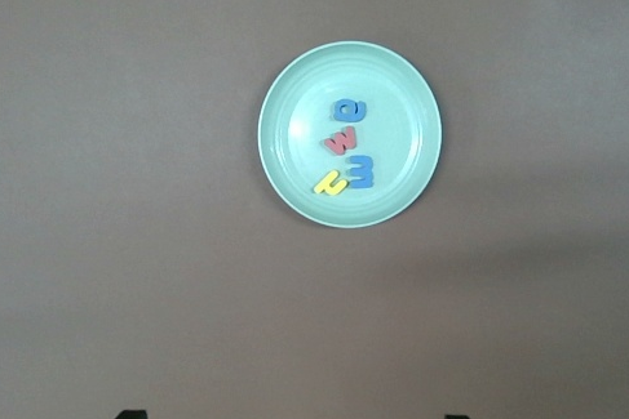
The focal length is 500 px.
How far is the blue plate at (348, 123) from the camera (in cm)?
53.5
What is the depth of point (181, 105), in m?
0.56
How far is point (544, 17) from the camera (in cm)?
54.1
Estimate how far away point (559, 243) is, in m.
0.59
